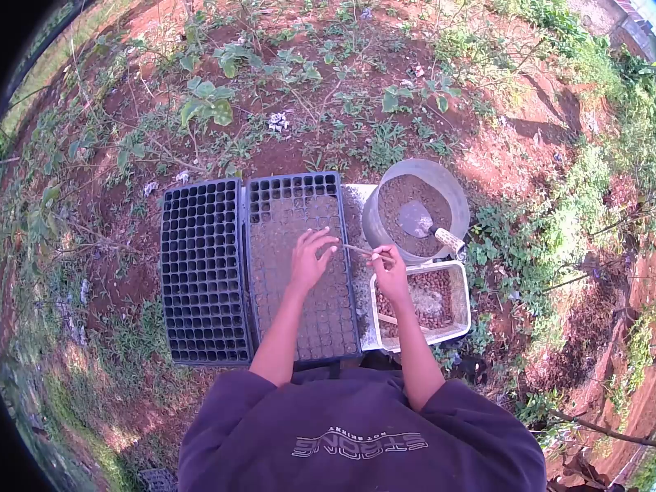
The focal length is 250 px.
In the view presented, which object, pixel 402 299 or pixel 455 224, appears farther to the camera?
pixel 455 224

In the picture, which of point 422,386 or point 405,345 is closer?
point 422,386

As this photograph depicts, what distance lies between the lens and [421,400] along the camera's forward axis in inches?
14.30

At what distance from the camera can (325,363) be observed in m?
0.635

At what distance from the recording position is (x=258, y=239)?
2.211ft

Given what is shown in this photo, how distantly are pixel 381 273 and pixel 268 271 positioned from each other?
314mm

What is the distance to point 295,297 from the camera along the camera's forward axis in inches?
19.54

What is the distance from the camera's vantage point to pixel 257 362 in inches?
15.30

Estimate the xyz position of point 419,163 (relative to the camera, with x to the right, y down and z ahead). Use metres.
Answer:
(0.226, -0.212, 0.582)

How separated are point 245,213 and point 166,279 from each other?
32.1 cm

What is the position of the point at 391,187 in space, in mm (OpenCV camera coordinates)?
(166, -154, 636)

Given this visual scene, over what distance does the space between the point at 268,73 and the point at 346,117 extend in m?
1.127

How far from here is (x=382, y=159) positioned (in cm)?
148.5

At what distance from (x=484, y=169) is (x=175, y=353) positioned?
88.06 inches

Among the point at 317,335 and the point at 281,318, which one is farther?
the point at 317,335

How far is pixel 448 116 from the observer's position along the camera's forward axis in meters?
1.677

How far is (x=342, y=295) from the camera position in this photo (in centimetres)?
65.9

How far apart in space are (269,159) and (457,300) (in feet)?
4.400

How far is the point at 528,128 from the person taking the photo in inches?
72.09

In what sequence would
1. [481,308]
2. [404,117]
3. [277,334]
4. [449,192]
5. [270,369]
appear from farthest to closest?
[404,117], [481,308], [449,192], [277,334], [270,369]

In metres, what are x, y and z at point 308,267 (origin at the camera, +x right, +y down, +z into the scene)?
(-0.041, 0.046, 0.534)

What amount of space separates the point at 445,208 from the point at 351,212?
277mm

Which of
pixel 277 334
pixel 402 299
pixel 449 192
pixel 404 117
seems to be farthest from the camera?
pixel 404 117
